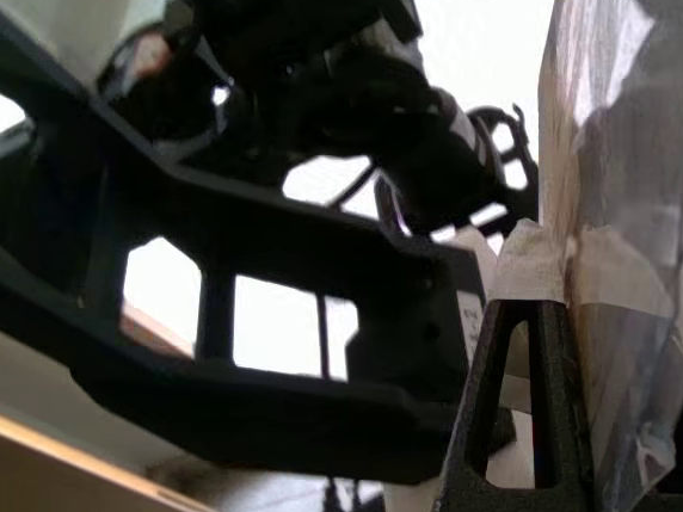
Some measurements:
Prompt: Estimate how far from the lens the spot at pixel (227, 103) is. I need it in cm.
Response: 56.2

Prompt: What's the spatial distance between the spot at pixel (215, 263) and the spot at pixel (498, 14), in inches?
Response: 78.1

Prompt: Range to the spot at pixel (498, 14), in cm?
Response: 209.8

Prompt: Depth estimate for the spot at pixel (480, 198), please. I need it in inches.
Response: 24.5

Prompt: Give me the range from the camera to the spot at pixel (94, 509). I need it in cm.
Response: 146.7

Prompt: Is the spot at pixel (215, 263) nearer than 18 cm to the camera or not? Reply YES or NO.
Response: NO

